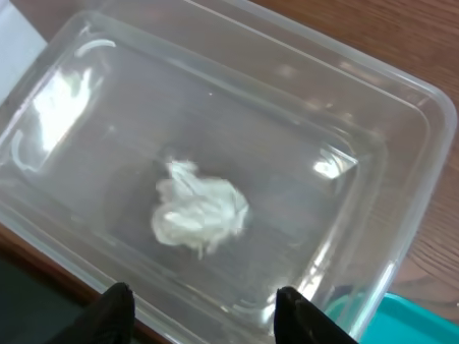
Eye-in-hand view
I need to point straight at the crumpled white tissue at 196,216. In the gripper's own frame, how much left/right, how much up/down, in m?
0.006 meters to the left, 0.061 meters down
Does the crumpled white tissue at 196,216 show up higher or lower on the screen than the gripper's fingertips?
higher
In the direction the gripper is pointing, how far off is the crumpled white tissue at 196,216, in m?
0.146 meters
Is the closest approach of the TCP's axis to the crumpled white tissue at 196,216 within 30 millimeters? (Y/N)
N
